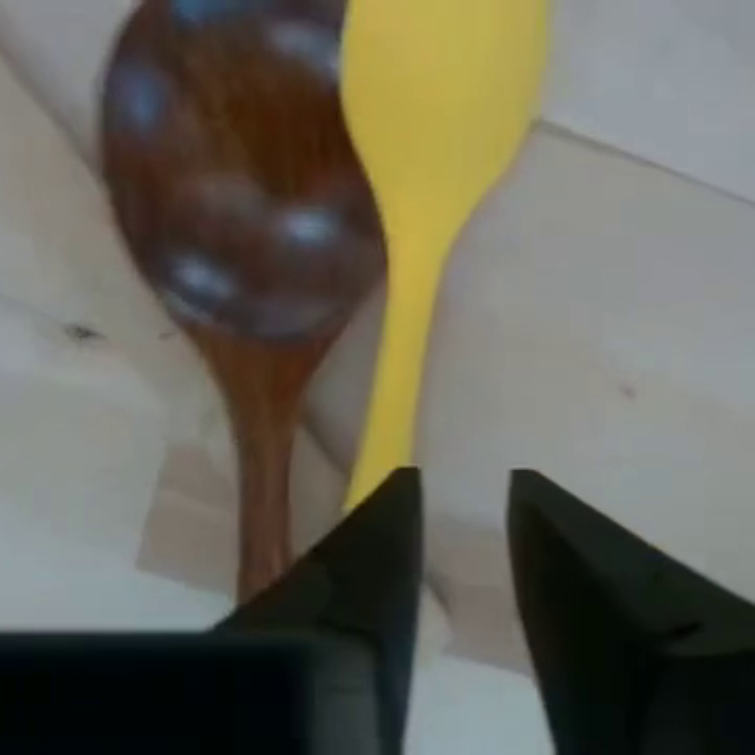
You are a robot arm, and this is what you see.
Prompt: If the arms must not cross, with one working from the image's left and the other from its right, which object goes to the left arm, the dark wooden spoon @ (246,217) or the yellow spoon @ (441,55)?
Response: the dark wooden spoon

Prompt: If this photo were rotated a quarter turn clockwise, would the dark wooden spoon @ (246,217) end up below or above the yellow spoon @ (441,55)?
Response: above

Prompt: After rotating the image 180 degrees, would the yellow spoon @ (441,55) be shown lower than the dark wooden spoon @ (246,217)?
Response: yes

